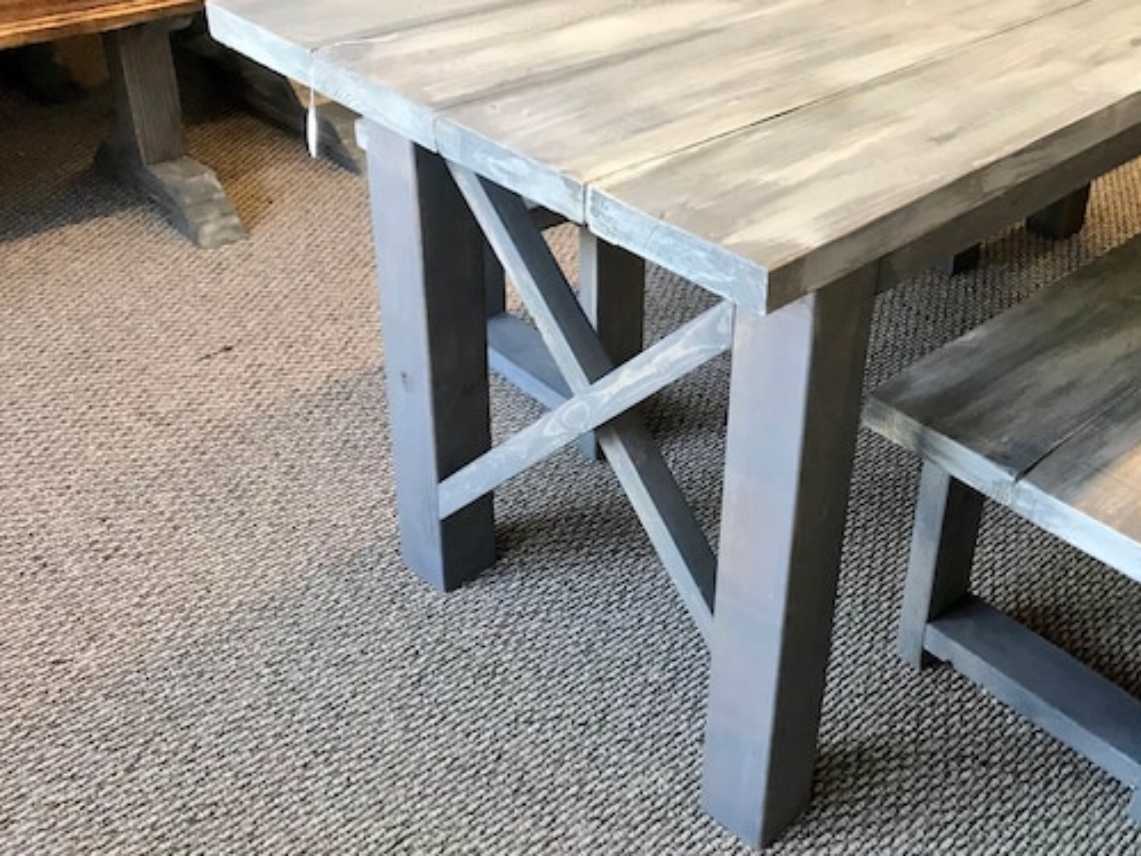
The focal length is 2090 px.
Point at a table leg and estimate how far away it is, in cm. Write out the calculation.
Position in the image: (780, 550)
Edges: (744, 838), (822, 289)
Size in pixels = √((822 - 744)² + (838 - 289)²) = 555 px
Physical size ≈ 64.7 cm
Depth = focal length · physical size / size in pixels = 2090 · 64.7 / 555 = 243.6 cm
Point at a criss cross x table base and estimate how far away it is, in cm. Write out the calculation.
Position in the image: (579, 378)
Edges: (378, 131), (703, 635)
Size in pixels = √((703 - 378)² + (635 - 131)²) = 600 px
Physical size ≈ 76.1 cm
Depth = focal length · physical size / size in pixels = 2090 · 76.1 / 600 = 265.1 cm
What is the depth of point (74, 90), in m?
4.480
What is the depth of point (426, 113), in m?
2.378
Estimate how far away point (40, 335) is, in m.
3.502
